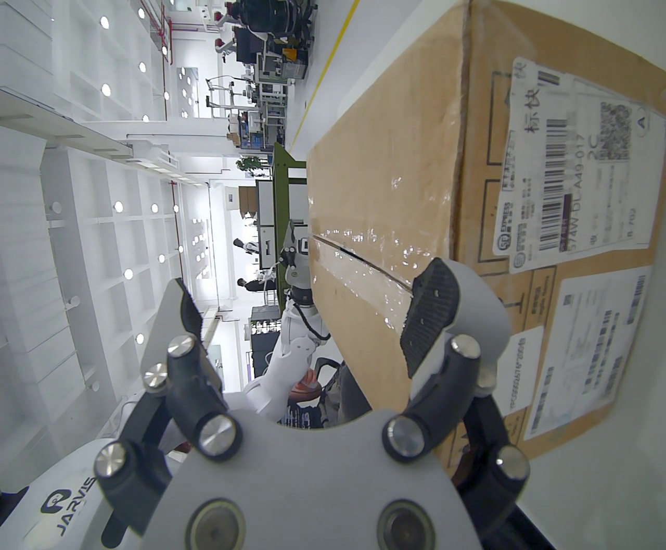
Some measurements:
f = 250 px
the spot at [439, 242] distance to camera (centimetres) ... 10.1
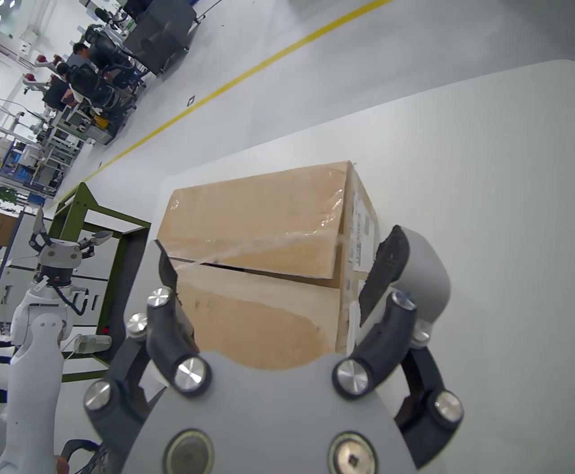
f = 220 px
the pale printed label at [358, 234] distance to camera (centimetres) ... 22.9
